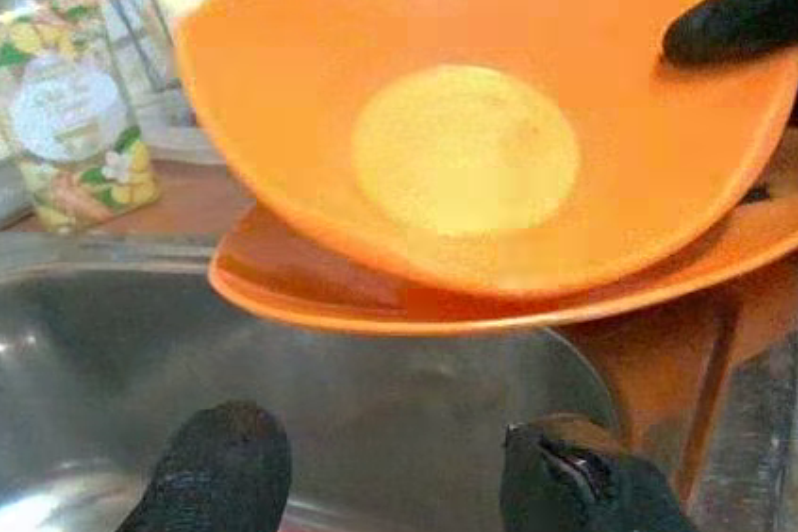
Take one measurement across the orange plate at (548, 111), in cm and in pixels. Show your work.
Actual size ~ 18.3 cm
Opposite edges: (199, 111), (787, 111)
Apparent size = 787 - 199 = 588 px
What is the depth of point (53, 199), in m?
0.443
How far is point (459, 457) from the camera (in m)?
0.324
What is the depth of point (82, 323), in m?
0.407
